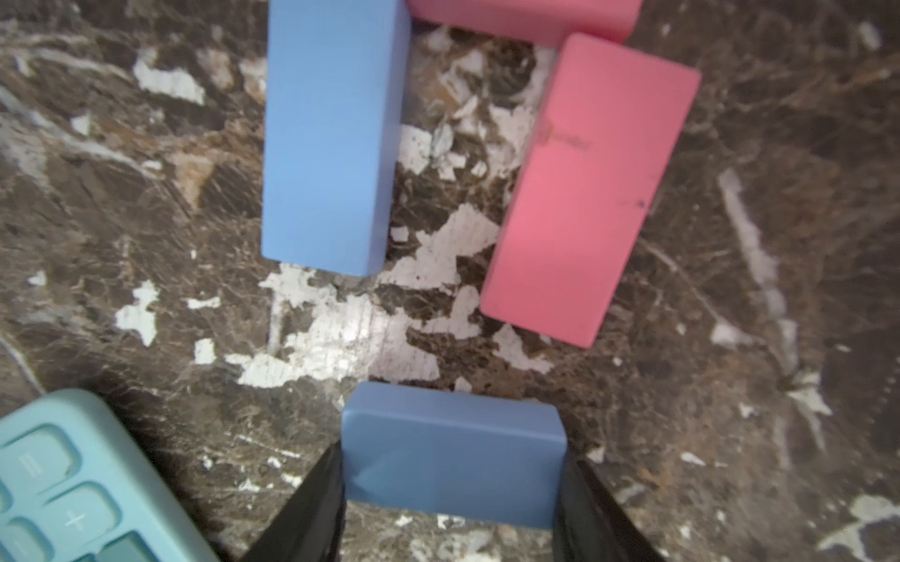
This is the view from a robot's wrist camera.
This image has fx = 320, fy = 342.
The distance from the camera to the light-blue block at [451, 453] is 8.5 centimeters.
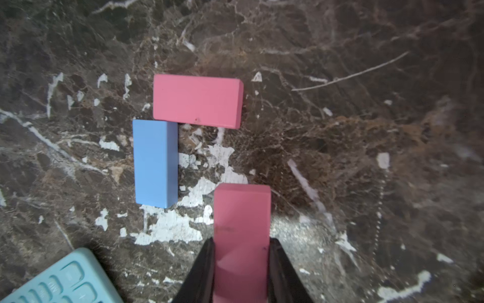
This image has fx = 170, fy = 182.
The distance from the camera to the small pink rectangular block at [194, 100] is 11.1 centimeters.
